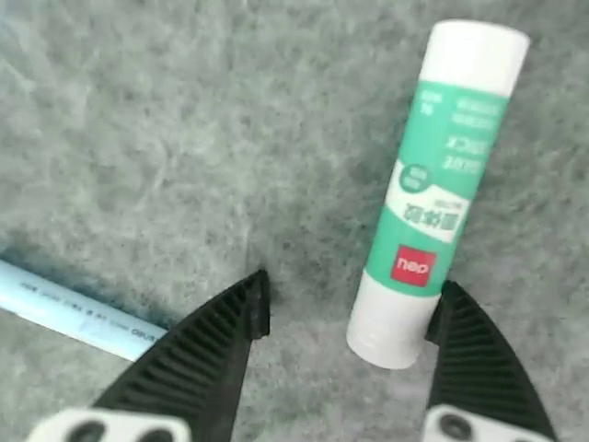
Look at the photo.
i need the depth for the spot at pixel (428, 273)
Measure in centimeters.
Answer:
10 centimeters, roughly.
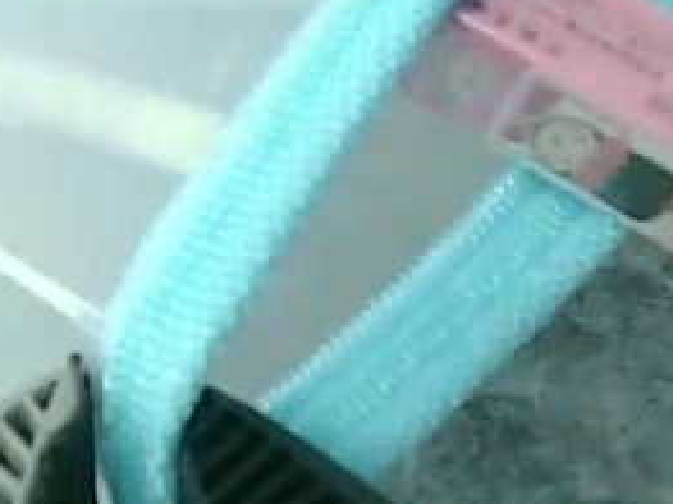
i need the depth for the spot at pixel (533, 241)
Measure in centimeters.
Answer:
13 centimeters, roughly.
